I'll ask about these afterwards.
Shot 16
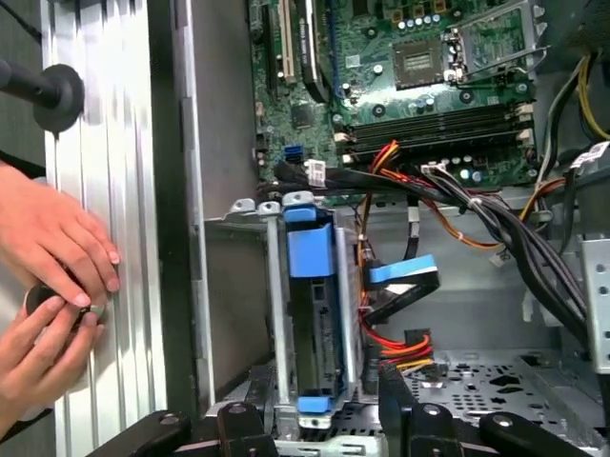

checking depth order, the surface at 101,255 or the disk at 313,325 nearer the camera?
the disk at 313,325
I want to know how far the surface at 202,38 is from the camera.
283 millimeters
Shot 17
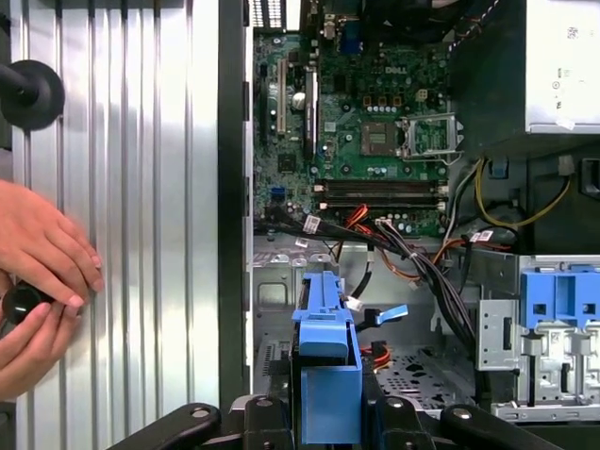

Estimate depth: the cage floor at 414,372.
414 millimeters
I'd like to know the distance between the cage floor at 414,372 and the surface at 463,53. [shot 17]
365 millimeters
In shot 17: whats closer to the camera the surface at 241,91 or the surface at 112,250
the surface at 241,91
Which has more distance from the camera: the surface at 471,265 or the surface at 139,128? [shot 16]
the surface at 139,128
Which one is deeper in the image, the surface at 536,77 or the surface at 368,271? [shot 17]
the surface at 368,271
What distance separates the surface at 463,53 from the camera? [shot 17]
427 millimeters
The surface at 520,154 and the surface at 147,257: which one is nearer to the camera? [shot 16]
the surface at 520,154
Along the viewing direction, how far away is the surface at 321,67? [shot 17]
449 millimeters
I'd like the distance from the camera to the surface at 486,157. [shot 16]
311 millimeters
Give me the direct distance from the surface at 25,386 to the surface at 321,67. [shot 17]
498 millimeters
